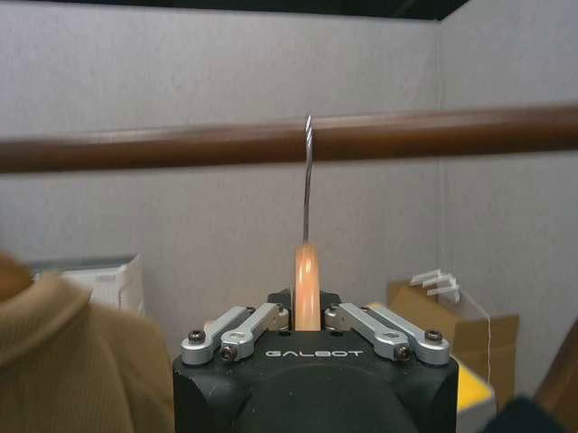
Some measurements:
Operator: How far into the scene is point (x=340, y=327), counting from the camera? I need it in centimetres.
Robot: 15.9
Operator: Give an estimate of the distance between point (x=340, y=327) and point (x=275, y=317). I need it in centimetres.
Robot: 3.3
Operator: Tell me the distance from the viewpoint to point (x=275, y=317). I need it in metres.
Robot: 0.159
